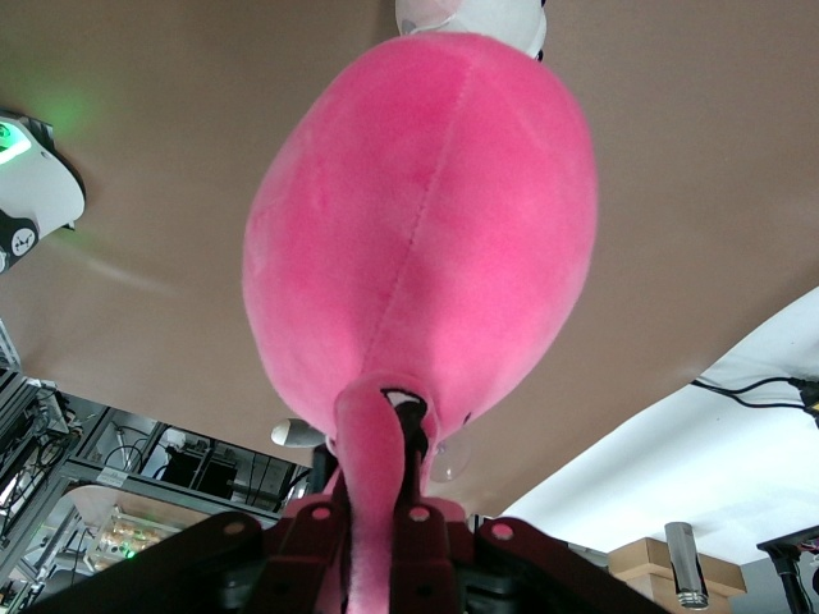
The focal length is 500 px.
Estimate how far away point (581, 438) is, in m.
0.960
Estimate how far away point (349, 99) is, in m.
0.176
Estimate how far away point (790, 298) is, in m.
0.634
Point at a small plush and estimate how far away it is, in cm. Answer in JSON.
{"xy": [419, 239], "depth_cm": 16.0}
